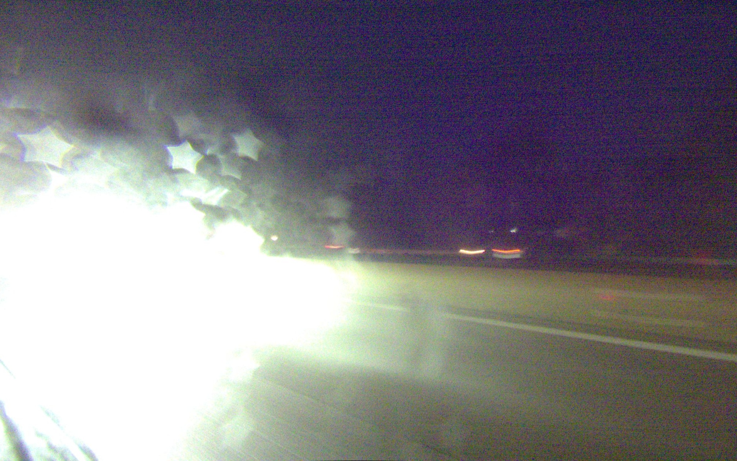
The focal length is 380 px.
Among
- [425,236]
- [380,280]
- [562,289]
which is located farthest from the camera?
[425,236]

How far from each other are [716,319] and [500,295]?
2.95 metres

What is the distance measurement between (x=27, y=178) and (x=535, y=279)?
7200mm

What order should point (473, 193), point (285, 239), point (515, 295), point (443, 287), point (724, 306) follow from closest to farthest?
point (724, 306) < point (515, 295) < point (443, 287) < point (473, 193) < point (285, 239)

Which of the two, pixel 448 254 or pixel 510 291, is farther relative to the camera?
pixel 448 254

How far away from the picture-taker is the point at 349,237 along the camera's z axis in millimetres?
36136

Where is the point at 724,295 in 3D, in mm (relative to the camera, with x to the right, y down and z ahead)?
(4838, 863, 5118)

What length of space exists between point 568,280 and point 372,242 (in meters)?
29.8

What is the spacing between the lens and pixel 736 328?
493 centimetres

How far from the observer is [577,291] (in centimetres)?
625

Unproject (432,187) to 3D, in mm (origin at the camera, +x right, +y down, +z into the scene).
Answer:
(9151, -5338, 50758)

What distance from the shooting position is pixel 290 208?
2.60 meters

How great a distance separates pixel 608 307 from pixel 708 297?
1.19 meters

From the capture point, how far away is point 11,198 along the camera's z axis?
12.4ft

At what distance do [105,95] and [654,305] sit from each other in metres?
6.89

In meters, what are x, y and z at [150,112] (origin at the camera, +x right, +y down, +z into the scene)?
(-0.68, -0.36, 1.22)

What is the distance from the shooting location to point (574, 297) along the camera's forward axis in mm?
6271

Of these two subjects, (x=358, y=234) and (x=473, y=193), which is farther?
(x=473, y=193)

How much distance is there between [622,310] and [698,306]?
34.4 inches

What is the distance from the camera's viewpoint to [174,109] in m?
1.30

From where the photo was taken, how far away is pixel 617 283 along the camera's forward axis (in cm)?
591

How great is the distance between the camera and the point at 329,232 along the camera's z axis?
3632 centimetres

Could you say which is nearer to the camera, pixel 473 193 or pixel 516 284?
pixel 516 284
